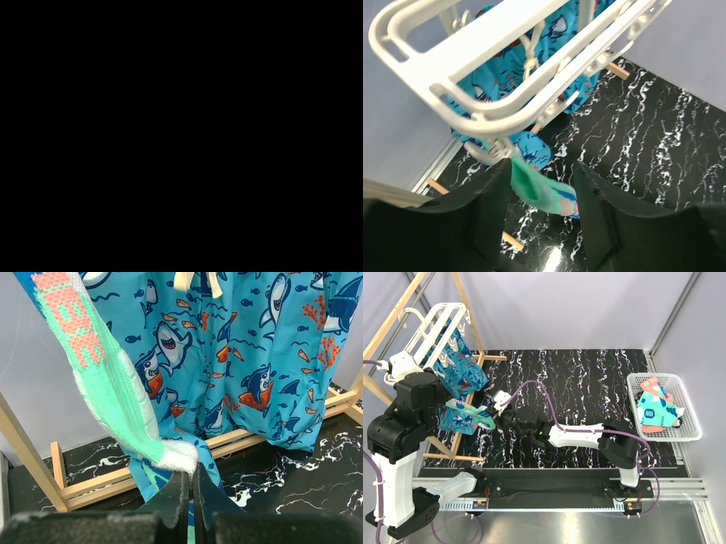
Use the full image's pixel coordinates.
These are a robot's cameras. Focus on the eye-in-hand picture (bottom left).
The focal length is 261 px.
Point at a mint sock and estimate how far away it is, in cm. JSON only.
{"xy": [115, 398], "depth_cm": 11.4}
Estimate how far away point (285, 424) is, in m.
0.417
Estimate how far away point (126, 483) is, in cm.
40.5
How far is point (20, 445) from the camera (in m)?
0.271
